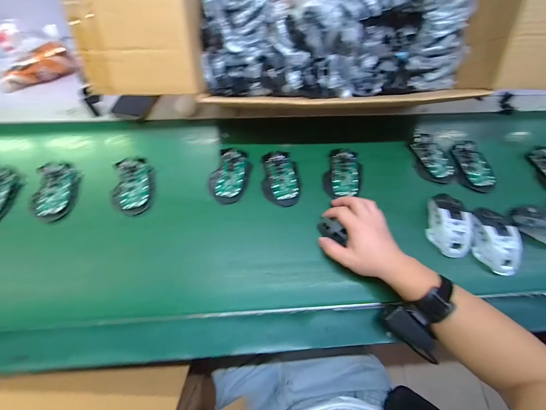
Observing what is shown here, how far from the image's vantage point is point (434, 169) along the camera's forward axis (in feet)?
1.602

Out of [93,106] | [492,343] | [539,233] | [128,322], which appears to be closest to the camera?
[492,343]

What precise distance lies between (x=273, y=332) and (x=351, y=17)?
0.547 metres

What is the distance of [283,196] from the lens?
46.1 centimetres

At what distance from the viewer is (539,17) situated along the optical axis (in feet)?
1.962

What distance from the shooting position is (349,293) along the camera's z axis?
394mm

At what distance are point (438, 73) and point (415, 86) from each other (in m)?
0.040

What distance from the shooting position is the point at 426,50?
0.461m

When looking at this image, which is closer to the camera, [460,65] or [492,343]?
[492,343]

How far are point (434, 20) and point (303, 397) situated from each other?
73.7 cm

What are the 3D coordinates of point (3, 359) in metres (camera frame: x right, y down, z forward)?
(-0.364, 0.208, 0.336)

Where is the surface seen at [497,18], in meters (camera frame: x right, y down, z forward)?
(0.354, -0.295, 0.393)

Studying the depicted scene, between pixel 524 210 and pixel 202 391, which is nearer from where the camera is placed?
pixel 524 210

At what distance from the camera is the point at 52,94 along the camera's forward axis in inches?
21.81

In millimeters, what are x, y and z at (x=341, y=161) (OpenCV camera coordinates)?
(138, -88, 499)

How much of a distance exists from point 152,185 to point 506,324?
0.571m

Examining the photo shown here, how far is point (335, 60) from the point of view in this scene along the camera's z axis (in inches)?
17.48

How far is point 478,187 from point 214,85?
1.751ft

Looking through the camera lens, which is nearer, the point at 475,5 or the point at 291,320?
the point at 291,320

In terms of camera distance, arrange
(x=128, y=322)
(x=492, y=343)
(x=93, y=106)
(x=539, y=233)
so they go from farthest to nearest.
(x=93, y=106) → (x=539, y=233) → (x=128, y=322) → (x=492, y=343)

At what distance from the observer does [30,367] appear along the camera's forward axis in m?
0.341

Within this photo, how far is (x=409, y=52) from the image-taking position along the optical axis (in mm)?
485

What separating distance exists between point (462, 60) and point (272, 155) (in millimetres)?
388
